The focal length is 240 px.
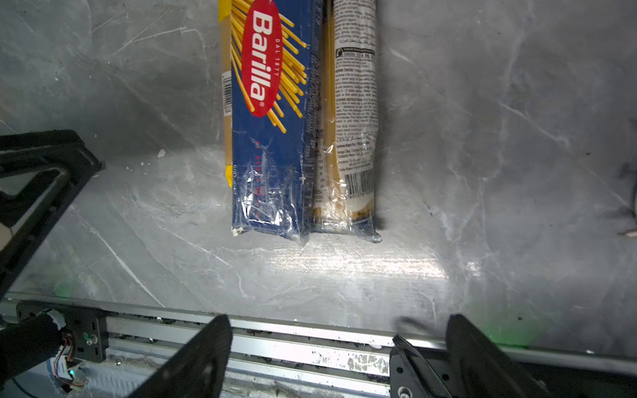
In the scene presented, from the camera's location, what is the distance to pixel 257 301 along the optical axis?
289 millimetres

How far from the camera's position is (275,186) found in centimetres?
19.0

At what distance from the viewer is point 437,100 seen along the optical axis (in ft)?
0.656

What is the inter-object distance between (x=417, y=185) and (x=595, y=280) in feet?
0.502

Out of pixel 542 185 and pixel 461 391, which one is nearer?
pixel 461 391

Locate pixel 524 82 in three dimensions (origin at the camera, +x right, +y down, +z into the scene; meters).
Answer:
(0.166, -0.088, 0.176)

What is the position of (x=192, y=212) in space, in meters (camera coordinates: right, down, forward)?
(-0.154, 0.014, 0.308)

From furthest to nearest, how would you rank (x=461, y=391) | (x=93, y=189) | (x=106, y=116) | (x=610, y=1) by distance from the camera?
(x=93, y=189) → (x=106, y=116) → (x=610, y=1) → (x=461, y=391)

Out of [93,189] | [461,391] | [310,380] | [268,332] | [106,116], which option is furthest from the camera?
[93,189]

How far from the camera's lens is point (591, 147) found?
0.543 ft

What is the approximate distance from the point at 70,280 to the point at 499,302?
1.901 feet

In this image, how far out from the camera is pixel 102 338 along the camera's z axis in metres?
0.379

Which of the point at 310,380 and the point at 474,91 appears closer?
the point at 474,91

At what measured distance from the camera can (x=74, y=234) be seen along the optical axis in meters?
0.392

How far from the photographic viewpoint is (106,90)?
335mm

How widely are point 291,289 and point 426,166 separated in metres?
0.187

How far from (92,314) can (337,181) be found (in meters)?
0.418

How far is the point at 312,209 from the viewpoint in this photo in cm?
21.9

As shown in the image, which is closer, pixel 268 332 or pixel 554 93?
pixel 554 93

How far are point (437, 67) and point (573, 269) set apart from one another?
0.631 feet

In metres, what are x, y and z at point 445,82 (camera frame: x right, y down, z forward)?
(0.111, -0.095, 0.196)

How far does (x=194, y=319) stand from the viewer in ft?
1.065

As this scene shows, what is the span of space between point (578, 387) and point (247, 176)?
304mm
